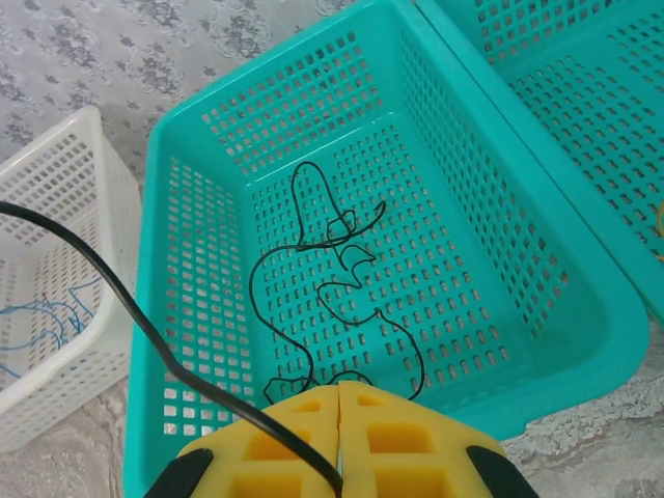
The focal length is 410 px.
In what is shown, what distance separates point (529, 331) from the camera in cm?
25.1

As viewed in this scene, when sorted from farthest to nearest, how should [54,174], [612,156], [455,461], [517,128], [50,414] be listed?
1. [54,174]
2. [50,414]
3. [612,156]
4. [517,128]
5. [455,461]

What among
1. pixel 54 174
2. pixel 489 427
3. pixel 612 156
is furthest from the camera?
pixel 54 174

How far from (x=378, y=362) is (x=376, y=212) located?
13.4 centimetres

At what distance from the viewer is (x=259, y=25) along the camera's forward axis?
41.3 cm

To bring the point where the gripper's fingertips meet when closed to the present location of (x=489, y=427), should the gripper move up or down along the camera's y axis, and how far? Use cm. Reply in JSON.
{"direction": "down", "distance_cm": 3.5}

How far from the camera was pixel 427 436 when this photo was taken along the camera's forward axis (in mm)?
68

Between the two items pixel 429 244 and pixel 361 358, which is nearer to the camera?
pixel 361 358

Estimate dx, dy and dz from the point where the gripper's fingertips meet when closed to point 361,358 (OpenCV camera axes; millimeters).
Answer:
(20, 45, 207)

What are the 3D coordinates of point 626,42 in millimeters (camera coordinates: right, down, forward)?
(251, -178, 344)

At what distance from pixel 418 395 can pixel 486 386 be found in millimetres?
44

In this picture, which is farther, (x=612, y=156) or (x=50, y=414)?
(x=50, y=414)

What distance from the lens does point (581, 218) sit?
0.605ft

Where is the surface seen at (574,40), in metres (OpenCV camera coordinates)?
(0.219, -0.190, 0.365)

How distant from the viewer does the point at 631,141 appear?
29.9 cm

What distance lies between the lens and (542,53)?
0.371 meters

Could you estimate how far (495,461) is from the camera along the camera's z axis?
0.059 m

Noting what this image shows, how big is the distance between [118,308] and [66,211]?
330mm

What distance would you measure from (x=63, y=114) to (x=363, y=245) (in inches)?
17.01

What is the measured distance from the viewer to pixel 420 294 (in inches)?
12.22

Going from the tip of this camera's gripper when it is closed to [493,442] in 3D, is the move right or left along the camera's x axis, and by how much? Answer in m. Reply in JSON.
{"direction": "right", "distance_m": 0.025}

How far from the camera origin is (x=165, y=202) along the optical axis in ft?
1.107

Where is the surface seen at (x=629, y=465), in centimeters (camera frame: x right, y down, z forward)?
(15.9, 11.6, 21.6)

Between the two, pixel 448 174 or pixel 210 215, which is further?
pixel 210 215

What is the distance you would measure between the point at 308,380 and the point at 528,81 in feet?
1.063

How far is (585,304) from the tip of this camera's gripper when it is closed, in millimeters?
139

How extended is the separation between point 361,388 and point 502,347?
21.1cm
